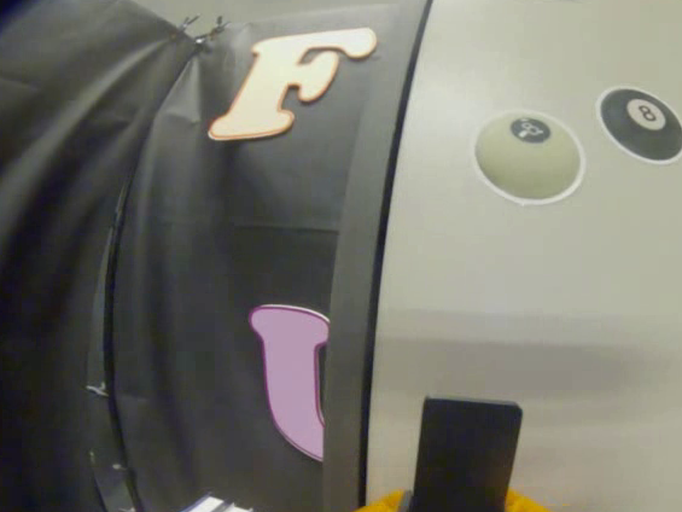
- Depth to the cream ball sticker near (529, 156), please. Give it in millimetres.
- 143 mm
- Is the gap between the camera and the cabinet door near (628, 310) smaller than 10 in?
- yes
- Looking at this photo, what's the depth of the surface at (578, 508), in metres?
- 0.107 m
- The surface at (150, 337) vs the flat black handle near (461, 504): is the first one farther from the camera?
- yes
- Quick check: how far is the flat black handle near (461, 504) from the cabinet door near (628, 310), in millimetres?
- 102 mm
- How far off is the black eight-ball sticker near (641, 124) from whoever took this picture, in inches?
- 5.2 in
